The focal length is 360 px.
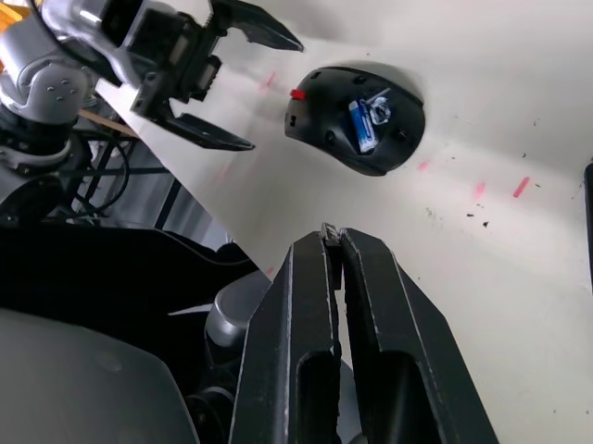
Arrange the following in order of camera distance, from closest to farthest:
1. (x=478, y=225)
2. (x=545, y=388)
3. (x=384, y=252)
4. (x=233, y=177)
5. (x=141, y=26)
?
(x=384, y=252), (x=545, y=388), (x=478, y=225), (x=141, y=26), (x=233, y=177)

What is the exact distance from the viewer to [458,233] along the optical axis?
0.19 metres

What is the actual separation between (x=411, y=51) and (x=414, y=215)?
0.361ft

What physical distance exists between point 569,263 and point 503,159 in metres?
0.06

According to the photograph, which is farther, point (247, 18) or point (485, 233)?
point (247, 18)

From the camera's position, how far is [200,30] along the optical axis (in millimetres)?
255

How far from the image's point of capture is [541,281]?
163 millimetres

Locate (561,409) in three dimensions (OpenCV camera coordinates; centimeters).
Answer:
(11.0, 8.0, 15.0)

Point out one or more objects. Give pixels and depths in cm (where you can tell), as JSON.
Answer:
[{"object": "receiver", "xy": [327, 228]}, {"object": "battery", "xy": [361, 125], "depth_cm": 21.8}]

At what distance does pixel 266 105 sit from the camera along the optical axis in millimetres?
315

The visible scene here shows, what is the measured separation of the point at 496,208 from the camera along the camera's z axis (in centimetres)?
18.2

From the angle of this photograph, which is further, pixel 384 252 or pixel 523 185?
pixel 523 185

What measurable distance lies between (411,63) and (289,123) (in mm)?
89

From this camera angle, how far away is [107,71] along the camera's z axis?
26.9 centimetres

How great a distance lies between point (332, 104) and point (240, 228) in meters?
0.13

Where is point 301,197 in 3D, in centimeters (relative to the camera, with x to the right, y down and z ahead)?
(0.3, -1.6, 26.7)

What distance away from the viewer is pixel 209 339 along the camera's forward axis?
1.464ft

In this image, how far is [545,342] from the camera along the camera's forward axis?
15.8cm
